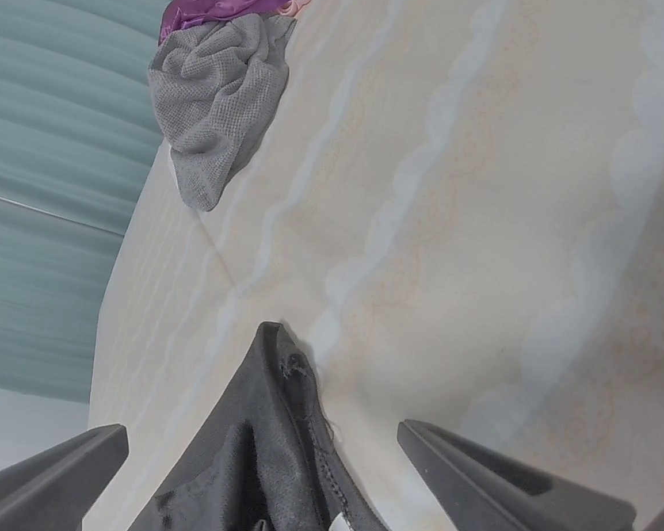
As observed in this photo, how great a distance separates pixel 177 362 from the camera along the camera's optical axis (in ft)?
0.801

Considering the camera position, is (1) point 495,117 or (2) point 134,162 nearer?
(1) point 495,117

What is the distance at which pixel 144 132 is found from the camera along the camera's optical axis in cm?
116.9

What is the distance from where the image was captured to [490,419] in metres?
0.080

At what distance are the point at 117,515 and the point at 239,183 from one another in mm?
498

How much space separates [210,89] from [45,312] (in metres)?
1.984

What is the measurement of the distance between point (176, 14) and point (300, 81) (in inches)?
7.81

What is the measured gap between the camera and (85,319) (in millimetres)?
1441

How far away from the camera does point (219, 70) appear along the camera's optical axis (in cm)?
22.4

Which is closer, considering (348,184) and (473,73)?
(473,73)

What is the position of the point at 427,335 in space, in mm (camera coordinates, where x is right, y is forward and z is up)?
(34, 103, -24)

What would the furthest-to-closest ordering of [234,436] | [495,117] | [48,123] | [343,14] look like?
[48,123] > [343,14] > [234,436] > [495,117]

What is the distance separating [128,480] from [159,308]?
0.800 feet

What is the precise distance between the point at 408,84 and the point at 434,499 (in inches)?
6.78

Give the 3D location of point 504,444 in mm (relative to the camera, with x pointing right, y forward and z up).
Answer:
(52, 75, -49)

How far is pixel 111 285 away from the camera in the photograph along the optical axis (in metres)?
0.975

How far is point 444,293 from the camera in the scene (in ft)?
0.339

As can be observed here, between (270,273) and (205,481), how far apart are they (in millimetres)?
138

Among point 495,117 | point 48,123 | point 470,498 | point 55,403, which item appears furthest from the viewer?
point 55,403

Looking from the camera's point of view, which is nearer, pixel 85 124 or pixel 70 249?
pixel 85 124

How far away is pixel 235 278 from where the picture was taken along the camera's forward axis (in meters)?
0.206

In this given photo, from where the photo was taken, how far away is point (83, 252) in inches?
49.73

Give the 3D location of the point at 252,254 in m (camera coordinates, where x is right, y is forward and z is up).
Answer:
(-0.054, 0.199, 0.008)
